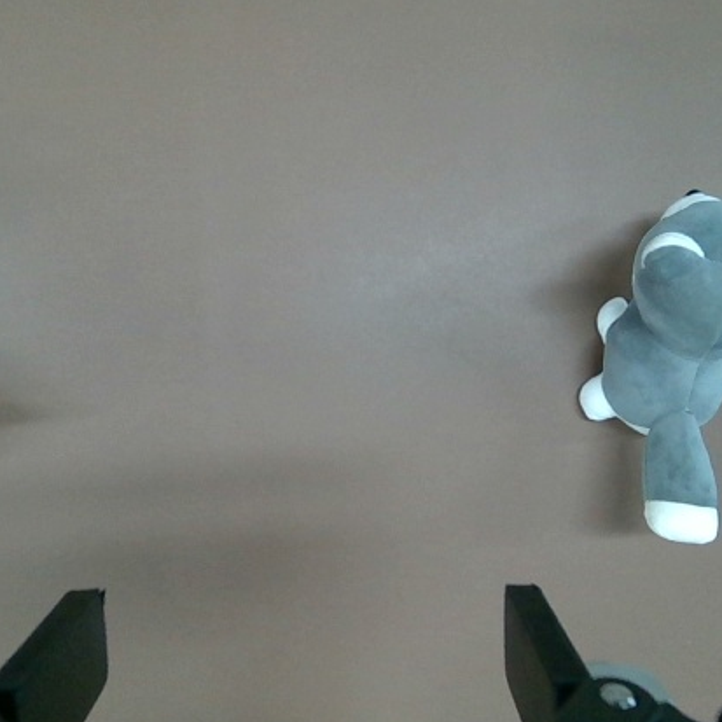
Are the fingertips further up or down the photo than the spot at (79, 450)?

down

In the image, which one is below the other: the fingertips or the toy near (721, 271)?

the fingertips

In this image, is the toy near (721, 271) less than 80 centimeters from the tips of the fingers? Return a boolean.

true

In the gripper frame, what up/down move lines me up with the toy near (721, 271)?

8.0 centimeters up

